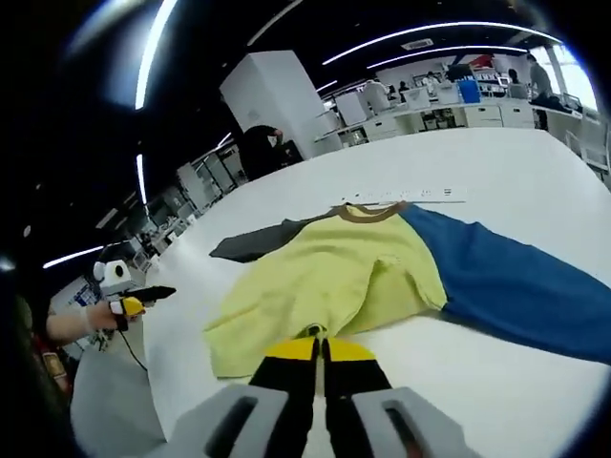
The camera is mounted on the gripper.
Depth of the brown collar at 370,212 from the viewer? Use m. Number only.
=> 0.34
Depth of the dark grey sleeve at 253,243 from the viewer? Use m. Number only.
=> 0.48
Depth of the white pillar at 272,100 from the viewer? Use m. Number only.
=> 2.28
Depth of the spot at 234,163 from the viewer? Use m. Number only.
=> 5.05
